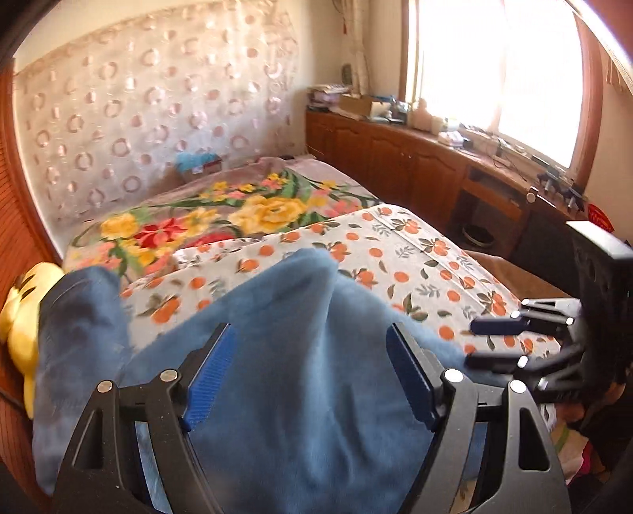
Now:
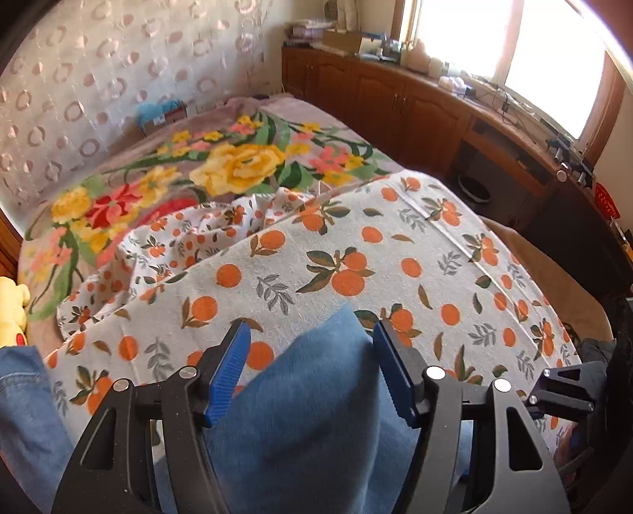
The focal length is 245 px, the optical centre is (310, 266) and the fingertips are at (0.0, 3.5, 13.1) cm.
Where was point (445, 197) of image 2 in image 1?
[410, 218]
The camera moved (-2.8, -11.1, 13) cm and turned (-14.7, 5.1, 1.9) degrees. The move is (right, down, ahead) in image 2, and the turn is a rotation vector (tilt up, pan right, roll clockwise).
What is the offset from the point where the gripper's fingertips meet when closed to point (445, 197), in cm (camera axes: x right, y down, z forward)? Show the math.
In image 1: (410, 218)
Lens distortion: too large to triangulate
Depth by eye ≈ 26.8 cm
Right of the camera ≈ 17.0 cm
Down from the camera ≈ -8.7 cm
Offset = (right, down, depth) − fingertips = (17.0, -8.7, 26.8) − (0.0, 3.5, 13.1) = (17.0, -12.2, 13.7) cm
If I closed now, would that point be between the fingertips? no
